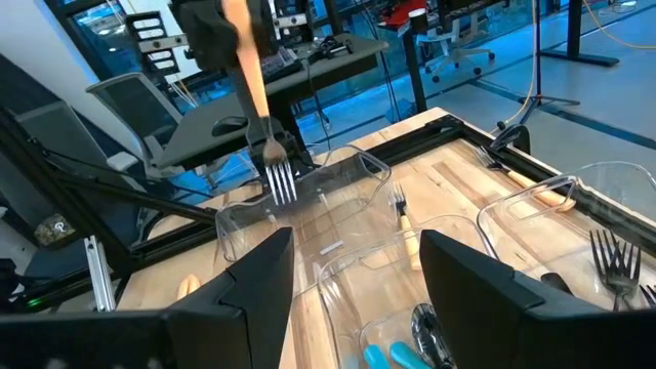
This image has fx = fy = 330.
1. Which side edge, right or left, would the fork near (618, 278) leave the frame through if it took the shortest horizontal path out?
right
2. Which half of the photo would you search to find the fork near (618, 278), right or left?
right
